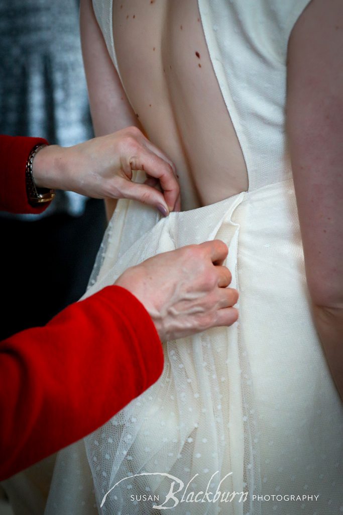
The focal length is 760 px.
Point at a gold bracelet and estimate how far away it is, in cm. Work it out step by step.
Location: (30, 183)
Endpoints: (33, 147), (39, 203)
Size in pixels = √((39 - 33)² + (203 - 147)²) = 56 px
Physical size ≈ 7.5 cm
Distance = focal length · physical size / size in pixels = 760 · 7.5 / 56 = 101.8 cm
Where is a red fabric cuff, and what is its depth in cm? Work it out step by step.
Location: (138, 332)
Endpoints: (116, 285), (158, 377)
Size in pixels = √((158 - 116)² + (377 - 285)²) = 101 px
Physical size ≈ 9.6 cm
Distance = focal length · physical size / size in pixels = 760 · 9.6 / 101 = 72.2 cm
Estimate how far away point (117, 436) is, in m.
0.796
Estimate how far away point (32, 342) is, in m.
0.699
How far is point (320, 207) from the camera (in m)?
0.734
